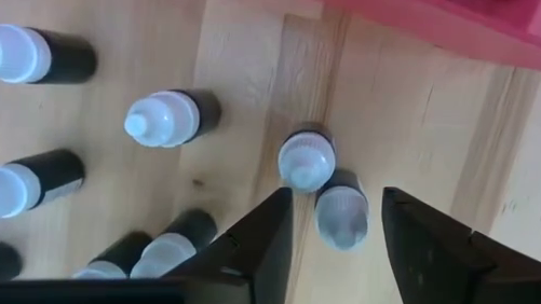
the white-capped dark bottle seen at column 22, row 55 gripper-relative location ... 3.9 inches left, 1.8 inches up, 0.5 inches forward
